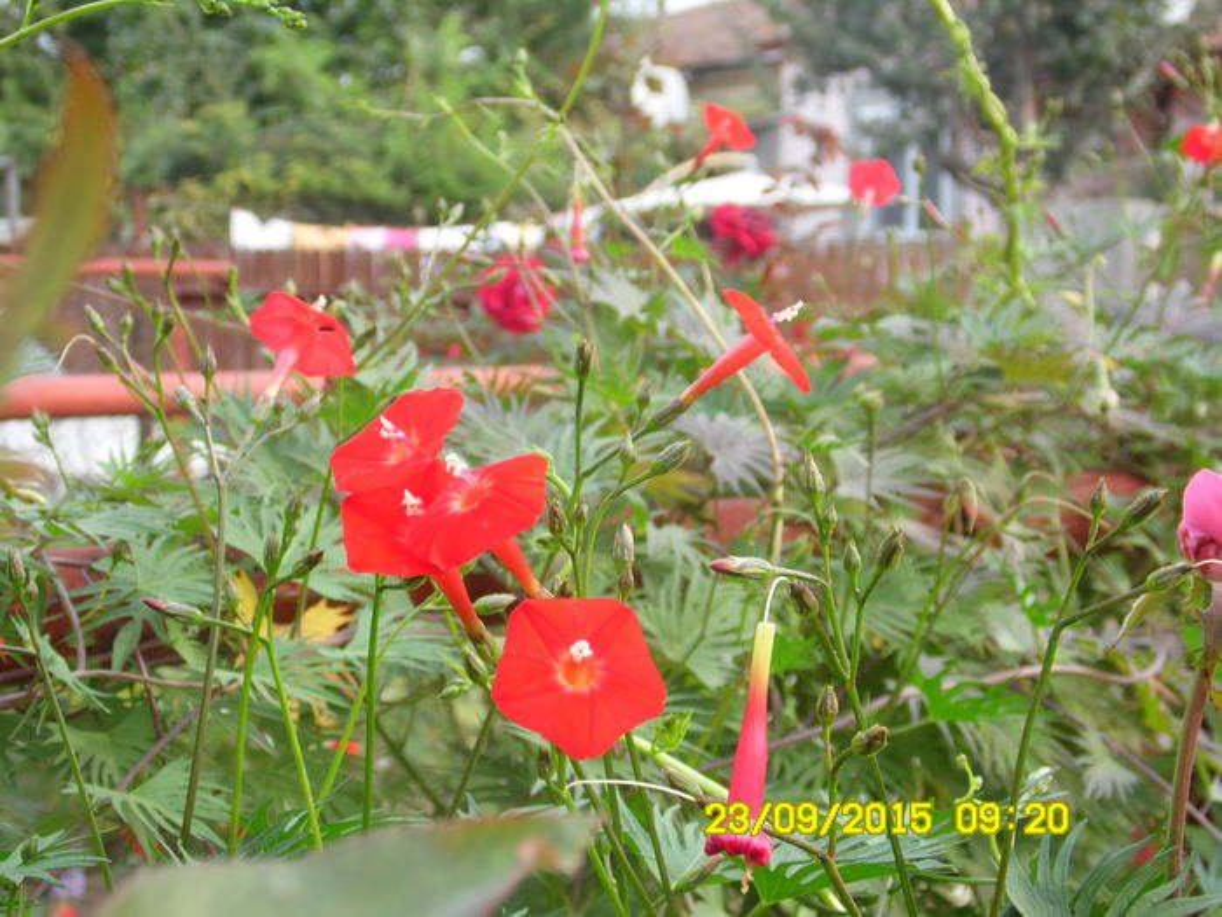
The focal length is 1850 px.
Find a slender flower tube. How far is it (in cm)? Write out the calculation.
Pixel: (751, 757)
Endpoints: (741, 854), (765, 620)
Size in pixels = √((765 - 741)² + (854 - 620)²) = 235 px
Real size ≈ 3.7 cm
Distance from the camera = focal length × real size / size in pixels = 1850 × 3.7 / 235 = 29.1 cm
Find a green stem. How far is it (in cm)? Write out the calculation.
Pixel: (70, 753)
Endpoints: (18, 596), (112, 889)
Size in pixels = √((112 - 18)² + (889 - 596)²) = 308 px
Real size ≈ 5.2 cm
Distance from the camera = focal length × real size / size in pixels = 1850 × 5.2 / 308 = 31.2 cm
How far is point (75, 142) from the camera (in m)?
0.18
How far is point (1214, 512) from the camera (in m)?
0.30
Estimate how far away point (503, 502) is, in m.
0.30
